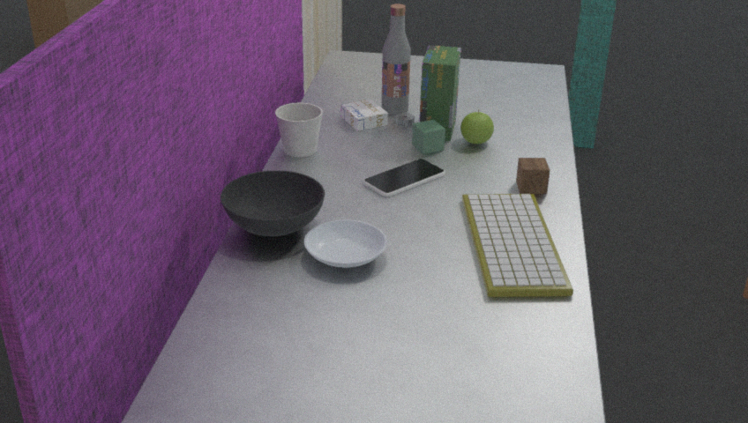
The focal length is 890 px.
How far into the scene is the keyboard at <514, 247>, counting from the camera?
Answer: ~1.43 m
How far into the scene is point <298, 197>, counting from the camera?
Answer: ~1.55 m
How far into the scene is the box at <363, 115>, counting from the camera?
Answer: ~1.85 m
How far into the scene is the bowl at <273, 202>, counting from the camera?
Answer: ~1.56 m
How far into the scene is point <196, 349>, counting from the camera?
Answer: ~1.22 m
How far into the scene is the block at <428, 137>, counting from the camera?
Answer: ~1.74 m
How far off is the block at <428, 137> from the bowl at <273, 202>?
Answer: ~0.36 m
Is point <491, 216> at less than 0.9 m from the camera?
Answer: no
